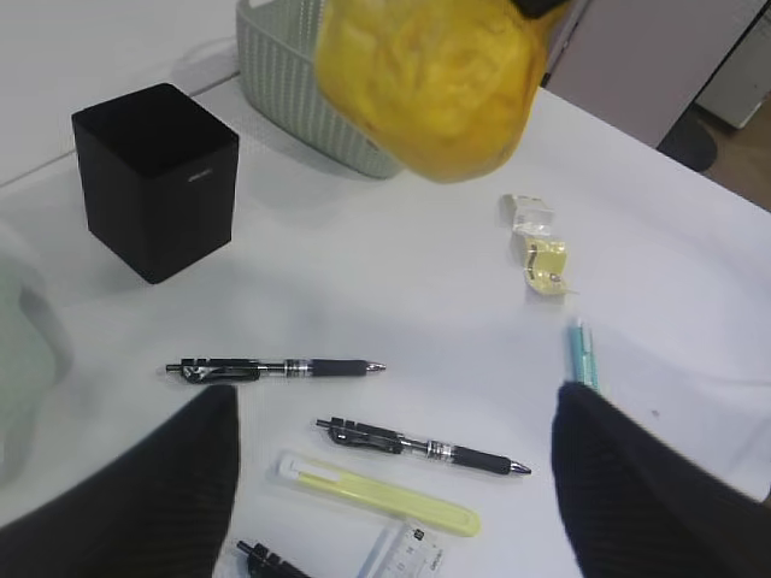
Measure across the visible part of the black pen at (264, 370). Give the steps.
Actual size ≈ 14.3 cm
Opposite edges: (166, 370), (381, 370)
Size in pixels = 381 − 166 = 215 px
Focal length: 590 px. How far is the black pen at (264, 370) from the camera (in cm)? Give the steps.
Depth = focal length × actual size ÷ size in pixels = 590 × 14.3 ÷ 215 = 39.2 cm
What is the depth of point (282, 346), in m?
0.418
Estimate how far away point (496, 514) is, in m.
0.378
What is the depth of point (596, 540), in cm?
10.0
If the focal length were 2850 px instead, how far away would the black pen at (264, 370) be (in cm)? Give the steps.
Depth = focal length × actual size ÷ size in pixels = 2850 × 14.3 ÷ 215 = 189.6 cm
